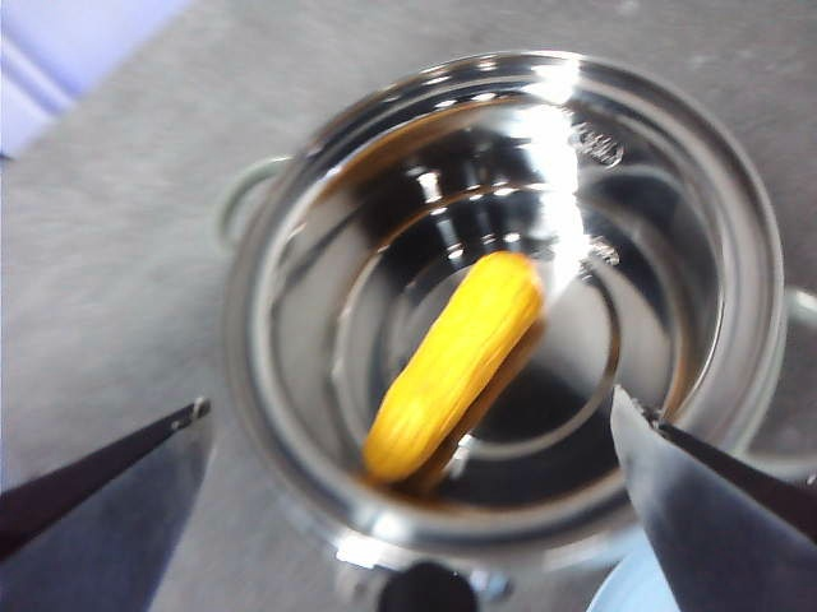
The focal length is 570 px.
left or right of the jaws: the corn at (492, 309)
Format: JSON -> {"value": "right"}
How far away along the pointing direction is the corn at (492, 309) from the gripper fingertips, in metres? Format: JSON -> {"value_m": 0.147}
